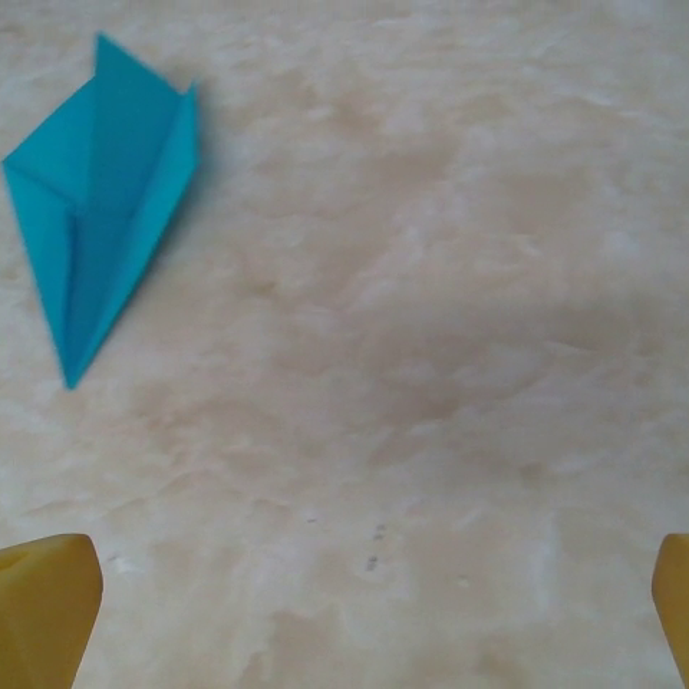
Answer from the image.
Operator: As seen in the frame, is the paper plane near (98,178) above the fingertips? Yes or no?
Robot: Yes
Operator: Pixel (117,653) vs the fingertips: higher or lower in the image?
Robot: Lower
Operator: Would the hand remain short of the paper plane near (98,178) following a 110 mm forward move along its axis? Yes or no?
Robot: Yes
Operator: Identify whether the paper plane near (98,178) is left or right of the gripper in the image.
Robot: left
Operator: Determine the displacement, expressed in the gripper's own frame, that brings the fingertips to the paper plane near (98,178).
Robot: Left by 149 mm, up by 24 mm, forward by 246 mm
